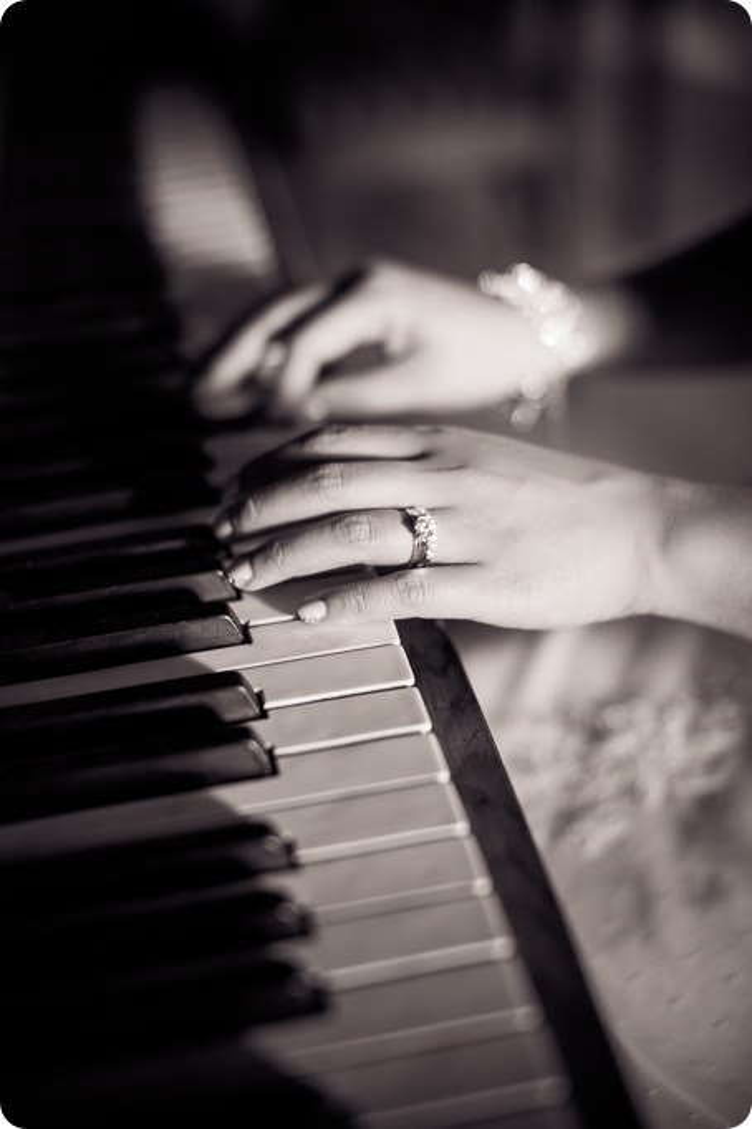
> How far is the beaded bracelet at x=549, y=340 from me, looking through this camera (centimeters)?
I'd estimate 60.8 cm.
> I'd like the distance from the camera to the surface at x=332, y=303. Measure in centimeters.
About 50.5 cm from the camera.
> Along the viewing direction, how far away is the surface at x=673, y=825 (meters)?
Approximately 0.453 m.
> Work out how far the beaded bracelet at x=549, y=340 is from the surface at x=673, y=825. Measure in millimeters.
Somewhere around 224 mm.
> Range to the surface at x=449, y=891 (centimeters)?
33.0 cm.
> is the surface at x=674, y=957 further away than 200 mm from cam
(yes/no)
yes
